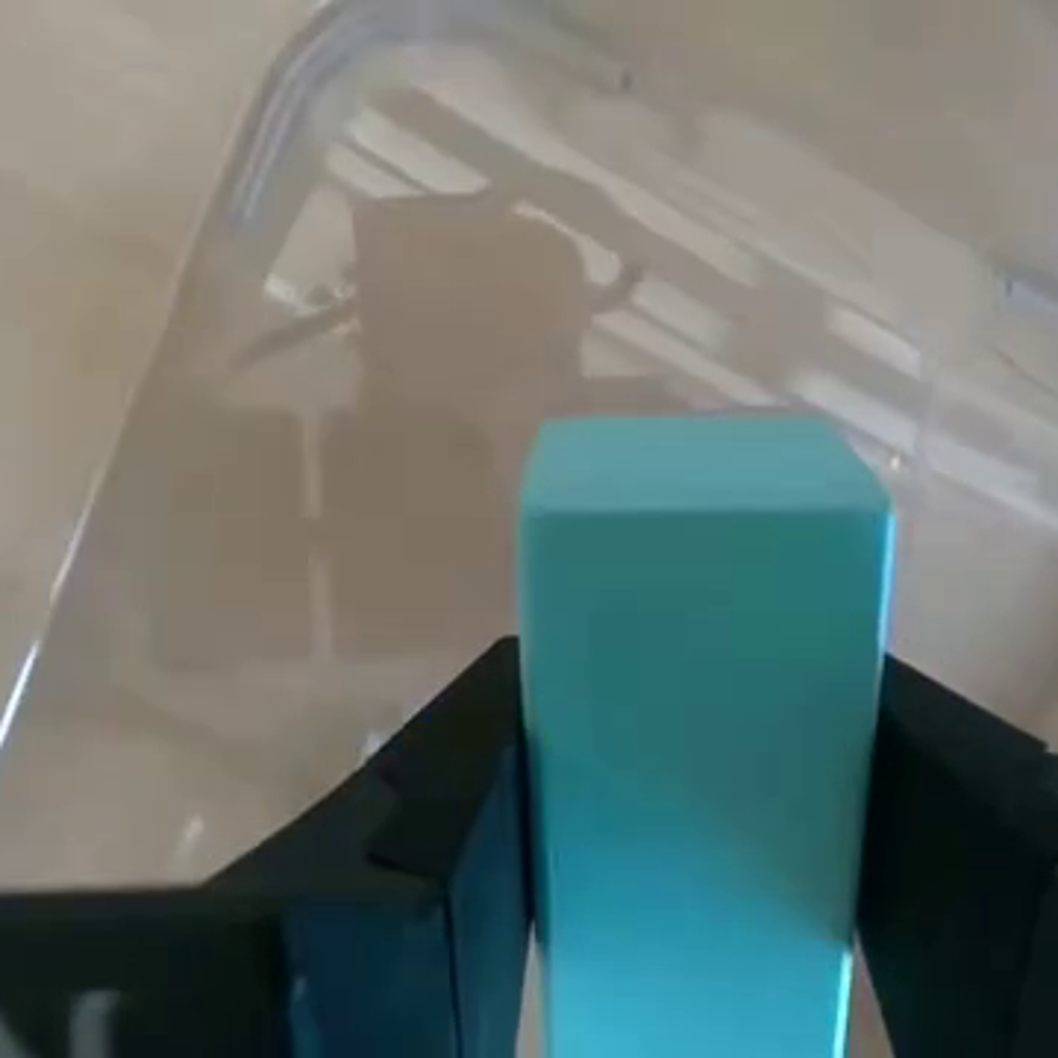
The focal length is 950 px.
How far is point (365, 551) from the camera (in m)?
0.136
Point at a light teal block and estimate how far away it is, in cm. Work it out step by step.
Location: (700, 559)
Endpoints: (527, 737), (871, 737)
Size in pixels = 871 - 527 = 344 px
Real size ≈ 2.9 cm
Depth = focal length × real size / size in pixels = 950 × 2.9 / 344 = 8.0 cm
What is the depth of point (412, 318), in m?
0.129
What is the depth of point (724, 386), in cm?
13.6
